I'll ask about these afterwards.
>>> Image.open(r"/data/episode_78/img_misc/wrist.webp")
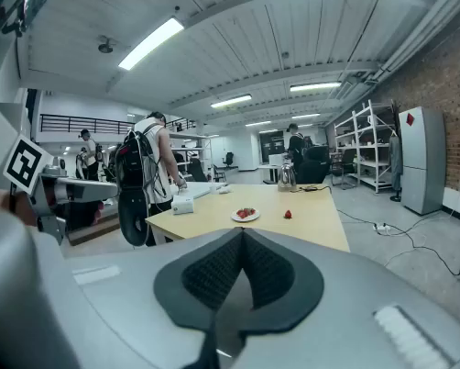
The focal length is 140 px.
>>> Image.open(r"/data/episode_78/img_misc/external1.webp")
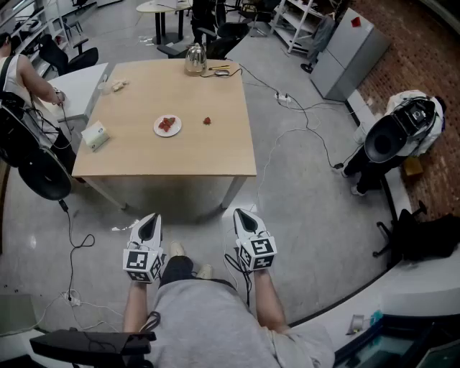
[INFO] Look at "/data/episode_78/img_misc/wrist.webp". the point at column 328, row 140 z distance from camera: 4116 mm
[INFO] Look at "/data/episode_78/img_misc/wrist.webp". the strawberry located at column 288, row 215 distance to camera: 632 mm
